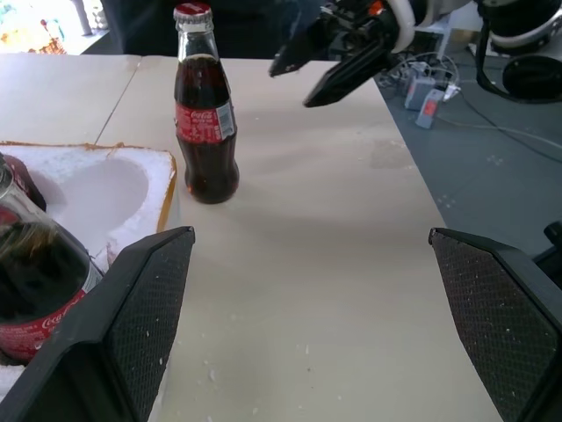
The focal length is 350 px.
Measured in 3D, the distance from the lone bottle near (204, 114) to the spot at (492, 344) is 264 mm.
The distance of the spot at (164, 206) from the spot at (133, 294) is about 160 mm.
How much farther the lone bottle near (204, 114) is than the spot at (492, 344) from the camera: 215 mm.
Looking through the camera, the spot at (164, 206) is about 217 mm away.
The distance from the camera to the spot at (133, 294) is 64 mm.
